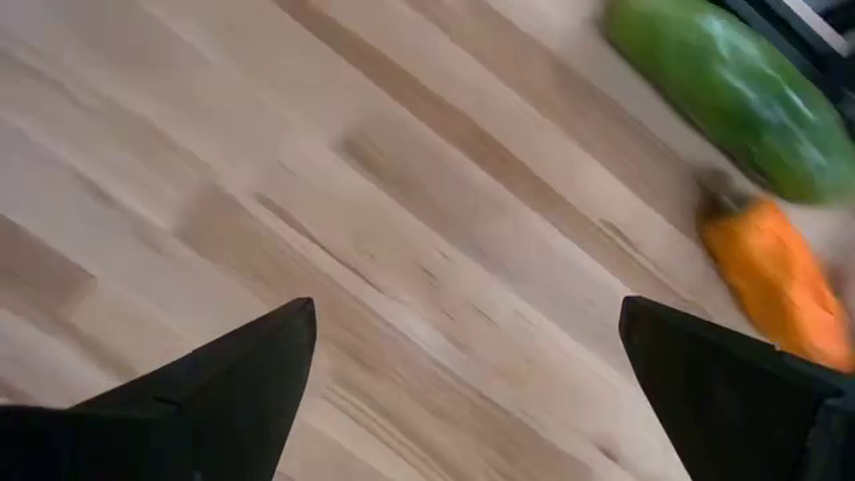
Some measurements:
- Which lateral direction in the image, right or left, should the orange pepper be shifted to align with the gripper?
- Left
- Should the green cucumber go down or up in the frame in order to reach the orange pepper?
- Down
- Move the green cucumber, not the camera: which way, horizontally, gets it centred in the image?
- Left
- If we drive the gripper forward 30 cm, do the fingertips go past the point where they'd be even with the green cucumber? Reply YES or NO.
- YES
